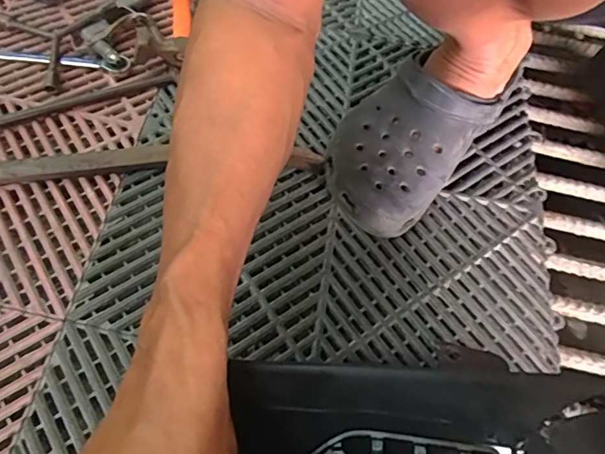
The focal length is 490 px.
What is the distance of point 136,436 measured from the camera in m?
0.227

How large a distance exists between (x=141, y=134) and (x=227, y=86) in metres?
0.219

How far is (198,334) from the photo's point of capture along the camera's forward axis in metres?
0.243

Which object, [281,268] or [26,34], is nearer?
[281,268]

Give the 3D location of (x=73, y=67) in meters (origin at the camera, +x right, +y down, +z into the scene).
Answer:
(-0.243, -0.169, 0.483)

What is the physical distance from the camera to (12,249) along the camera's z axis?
0.392 meters

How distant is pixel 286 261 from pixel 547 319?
0.753ft

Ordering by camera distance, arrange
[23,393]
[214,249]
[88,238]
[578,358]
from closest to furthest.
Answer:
[214,249] < [23,393] < [88,238] < [578,358]

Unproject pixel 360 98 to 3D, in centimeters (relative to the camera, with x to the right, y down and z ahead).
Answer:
(6.3, -14.3, 53.9)

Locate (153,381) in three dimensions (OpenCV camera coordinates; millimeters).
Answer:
(-73, 74, 235)

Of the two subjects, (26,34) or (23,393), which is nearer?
(23,393)

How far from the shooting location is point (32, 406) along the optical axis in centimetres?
34.5

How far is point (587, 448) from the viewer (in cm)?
27.6

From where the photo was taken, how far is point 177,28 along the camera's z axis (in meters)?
0.495

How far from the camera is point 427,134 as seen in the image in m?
0.448

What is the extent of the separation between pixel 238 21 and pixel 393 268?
0.260 metres

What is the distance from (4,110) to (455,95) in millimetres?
439

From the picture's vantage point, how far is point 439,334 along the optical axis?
1.403 feet

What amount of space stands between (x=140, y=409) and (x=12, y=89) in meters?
0.392

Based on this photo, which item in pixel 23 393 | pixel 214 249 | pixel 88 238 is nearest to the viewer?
pixel 214 249

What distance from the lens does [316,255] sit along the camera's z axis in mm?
441

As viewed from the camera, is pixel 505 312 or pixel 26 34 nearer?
pixel 505 312

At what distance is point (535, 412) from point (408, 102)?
0.283 meters
